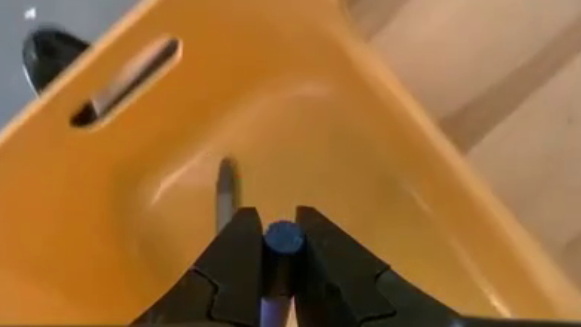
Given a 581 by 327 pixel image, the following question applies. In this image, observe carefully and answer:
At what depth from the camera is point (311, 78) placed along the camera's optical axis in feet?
0.644

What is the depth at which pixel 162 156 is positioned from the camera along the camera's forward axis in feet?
0.670

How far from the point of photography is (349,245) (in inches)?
3.34

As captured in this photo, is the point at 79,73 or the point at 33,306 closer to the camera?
the point at 79,73

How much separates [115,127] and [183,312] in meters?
0.134

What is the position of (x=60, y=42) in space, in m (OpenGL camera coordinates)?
(-0.104, 0.055, -0.206)

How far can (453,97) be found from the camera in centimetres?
18.6

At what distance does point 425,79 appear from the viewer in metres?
0.190

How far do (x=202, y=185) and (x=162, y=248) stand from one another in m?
0.033

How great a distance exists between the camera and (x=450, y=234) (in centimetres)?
17.9

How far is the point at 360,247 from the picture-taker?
0.278ft

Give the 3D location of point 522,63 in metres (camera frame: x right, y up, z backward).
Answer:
(0.083, 0.036, -0.182)

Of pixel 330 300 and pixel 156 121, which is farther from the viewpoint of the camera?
pixel 156 121

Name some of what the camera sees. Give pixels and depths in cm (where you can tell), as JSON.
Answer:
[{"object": "blue crayon", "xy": [268, 323]}, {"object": "grey stick", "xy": [225, 189], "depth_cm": 19.7}]

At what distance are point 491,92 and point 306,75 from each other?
0.223ft

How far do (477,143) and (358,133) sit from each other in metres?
0.042

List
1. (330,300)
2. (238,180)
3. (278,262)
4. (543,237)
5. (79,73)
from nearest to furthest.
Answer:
(330,300), (278,262), (79,73), (543,237), (238,180)

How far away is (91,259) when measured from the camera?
0.199 meters
